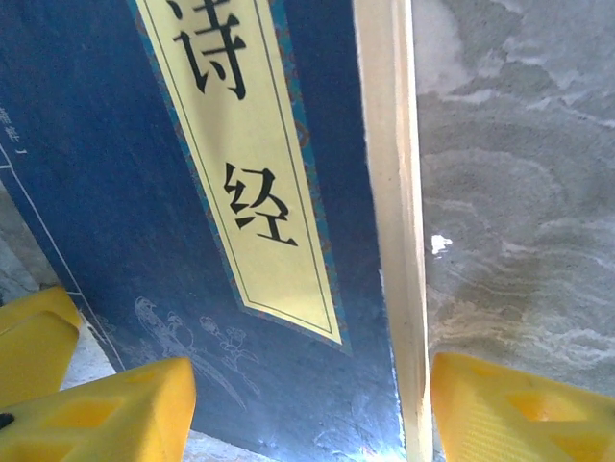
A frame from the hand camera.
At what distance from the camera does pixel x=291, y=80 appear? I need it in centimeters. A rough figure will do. Around 7 centimeters.
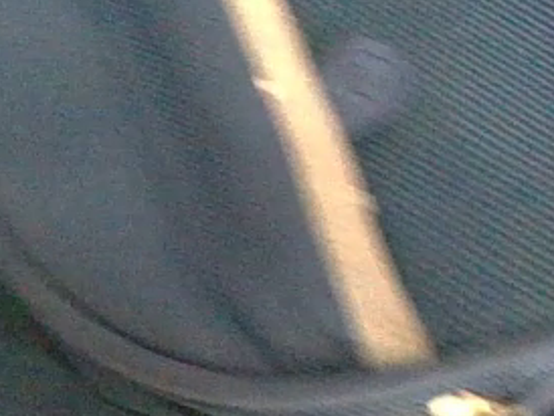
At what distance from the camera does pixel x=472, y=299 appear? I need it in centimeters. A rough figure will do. Around 13 centimeters.
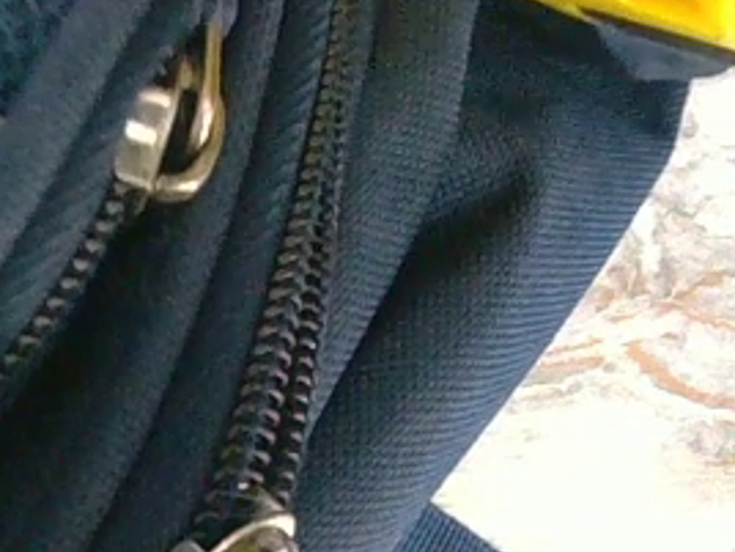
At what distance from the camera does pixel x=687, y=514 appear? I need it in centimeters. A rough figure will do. Around 23 centimeters.
